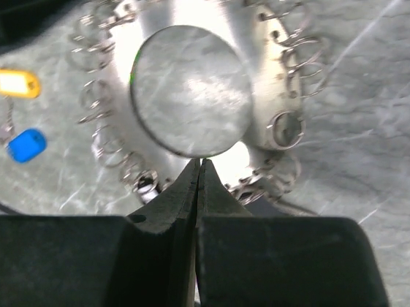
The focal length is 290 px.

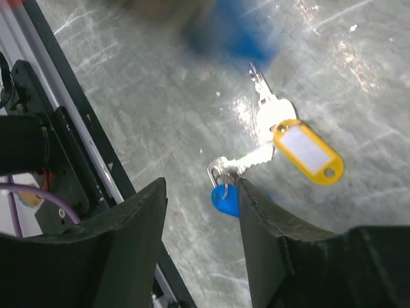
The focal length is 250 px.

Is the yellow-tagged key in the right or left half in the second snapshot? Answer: right
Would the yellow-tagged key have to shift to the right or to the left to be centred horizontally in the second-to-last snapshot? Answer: right
